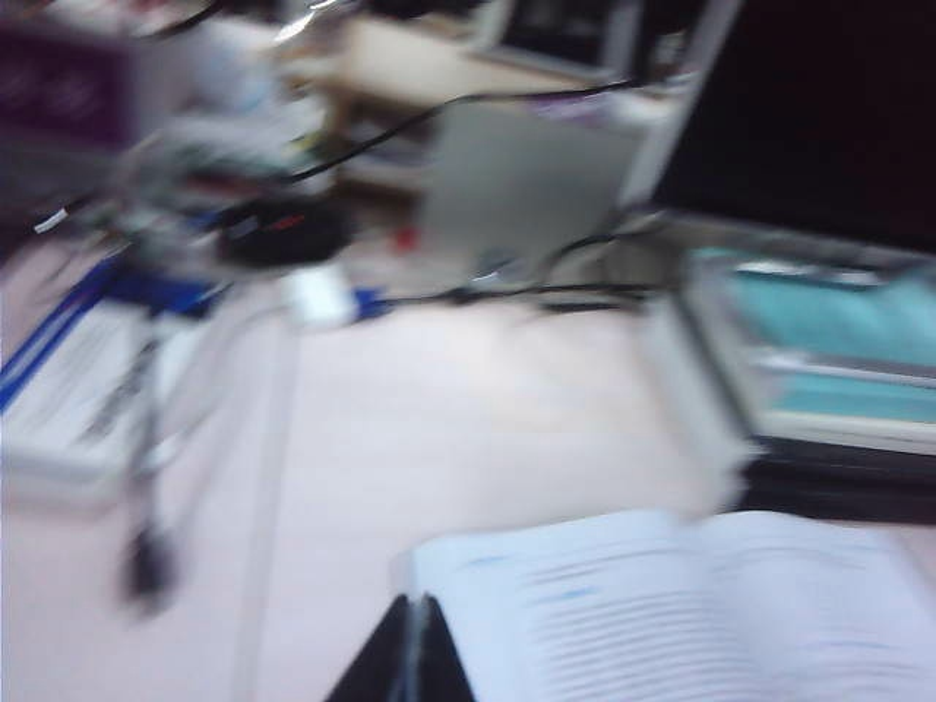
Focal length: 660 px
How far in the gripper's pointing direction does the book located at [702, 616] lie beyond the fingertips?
The gripper's remaining advance to be level with the book located at [702, 616] is 8.0 in.
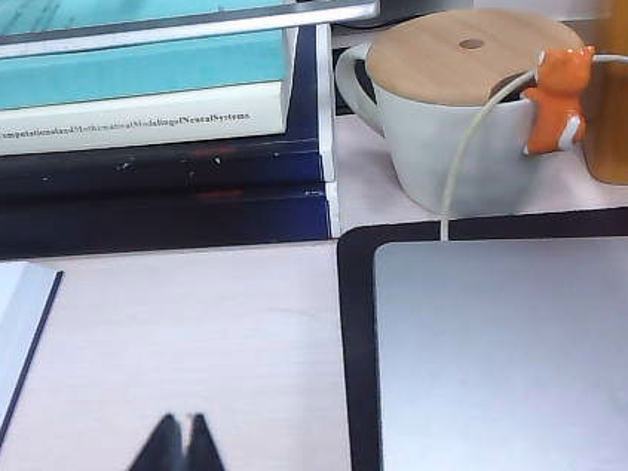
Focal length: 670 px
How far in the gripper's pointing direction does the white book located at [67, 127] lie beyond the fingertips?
The gripper's remaining advance to be level with the white book located at [67, 127] is 10.1 in.
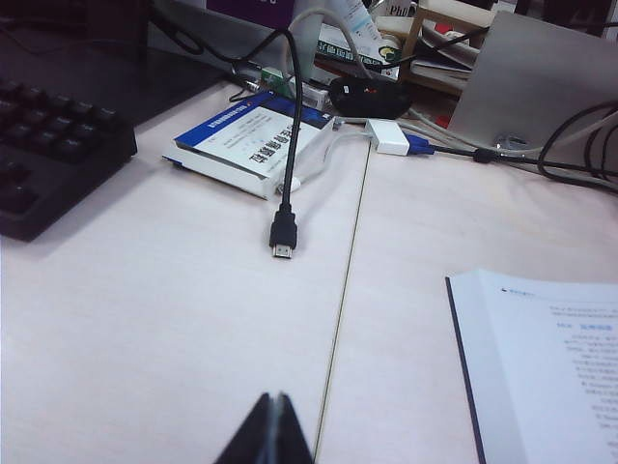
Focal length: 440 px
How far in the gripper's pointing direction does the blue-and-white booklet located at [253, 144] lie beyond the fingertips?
The gripper's remaining advance to be level with the blue-and-white booklet located at [253, 144] is 13.3 in.
